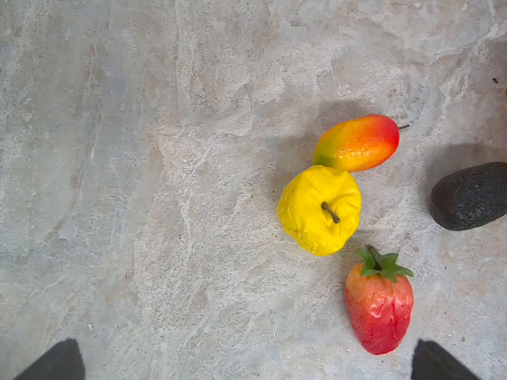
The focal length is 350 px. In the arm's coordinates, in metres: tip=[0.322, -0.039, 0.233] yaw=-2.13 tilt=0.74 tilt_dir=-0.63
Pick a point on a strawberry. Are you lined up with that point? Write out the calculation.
Strawberry: at (378, 302)
Spot straight below the gripper: (232, 280)
Offset right in the picture ≈ 0.117 m
Offset up in the picture ≈ -0.015 m
Picture right, in the arm's axes = (cos(yaw), sin(yaw)) = (cos(-2.13), sin(-2.13)) = (-0.531, -0.848)
Picture up, in the arm's axes = (-sin(yaw), cos(yaw)) = (0.848, -0.531)
Move = offset right * picture right + offset up * picture up = 0.117 * (-0.531, -0.848) + (-0.015) * (0.848, -0.531) = (-0.075, -0.091) m
Goal = tip + move = (0.322, -0.039) + (-0.075, -0.091) = (0.247, -0.130) m
Length of the move = sqrt((-0.075)^2 + (-0.091)^2) = 0.118 m
Lined up (within 0.02 m)? 0.118 >= 0.02, so no
